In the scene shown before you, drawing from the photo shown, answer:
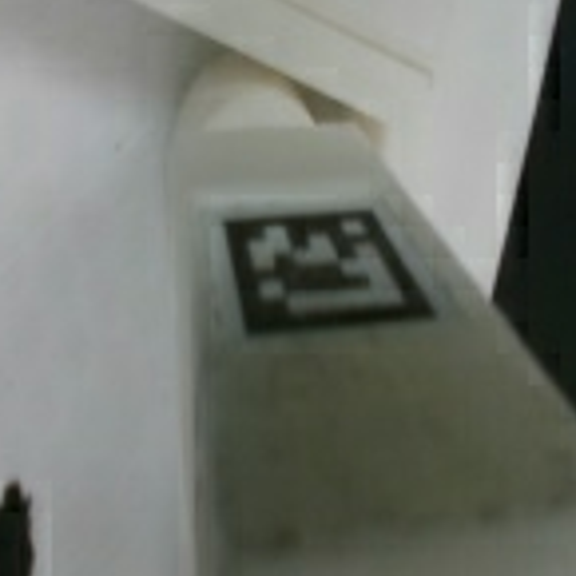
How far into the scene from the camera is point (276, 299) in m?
0.071

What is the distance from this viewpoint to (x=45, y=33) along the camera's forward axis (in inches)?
4.95

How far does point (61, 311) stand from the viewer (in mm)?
139

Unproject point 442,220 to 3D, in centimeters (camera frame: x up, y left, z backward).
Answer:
(0.7, -3.0, -12.2)

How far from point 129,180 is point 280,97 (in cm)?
4.1

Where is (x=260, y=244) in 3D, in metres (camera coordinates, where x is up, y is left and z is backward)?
(0.003, 0.004, -0.081)

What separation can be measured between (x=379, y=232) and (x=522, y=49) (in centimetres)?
5.0

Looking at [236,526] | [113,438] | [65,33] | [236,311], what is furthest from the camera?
[113,438]

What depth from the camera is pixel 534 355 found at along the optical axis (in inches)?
6.53

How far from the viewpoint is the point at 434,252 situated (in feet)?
0.265

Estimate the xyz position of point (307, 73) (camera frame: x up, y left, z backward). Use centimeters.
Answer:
(2.1, -0.4, -11.1)

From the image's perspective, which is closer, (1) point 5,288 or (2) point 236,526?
(2) point 236,526

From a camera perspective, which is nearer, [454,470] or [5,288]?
[454,470]

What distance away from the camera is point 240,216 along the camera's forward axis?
0.083 metres

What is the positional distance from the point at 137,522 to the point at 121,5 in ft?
0.231

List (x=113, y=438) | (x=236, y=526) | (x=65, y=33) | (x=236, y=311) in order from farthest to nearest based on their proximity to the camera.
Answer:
(x=113, y=438)
(x=65, y=33)
(x=236, y=311)
(x=236, y=526)

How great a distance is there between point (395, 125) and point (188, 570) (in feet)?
0.276

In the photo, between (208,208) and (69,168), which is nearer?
(208,208)

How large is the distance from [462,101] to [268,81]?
0.036 meters

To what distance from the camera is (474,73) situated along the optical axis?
11.6 cm

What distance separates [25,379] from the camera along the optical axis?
0.141 meters

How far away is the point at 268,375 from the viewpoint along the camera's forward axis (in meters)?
0.062
